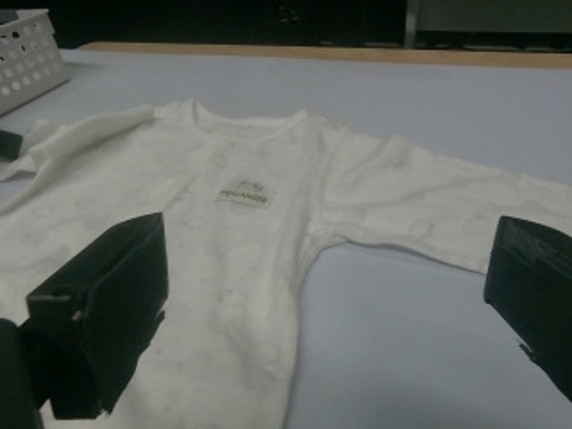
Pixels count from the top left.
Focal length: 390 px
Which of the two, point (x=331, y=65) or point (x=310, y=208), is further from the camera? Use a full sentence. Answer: As for point (x=331, y=65) and point (x=310, y=208), the farther away is point (x=331, y=65).
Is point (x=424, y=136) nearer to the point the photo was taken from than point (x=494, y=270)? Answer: No.
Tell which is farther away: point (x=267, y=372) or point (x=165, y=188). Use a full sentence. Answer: Of point (x=267, y=372) and point (x=165, y=188), the one sitting further away is point (x=165, y=188).
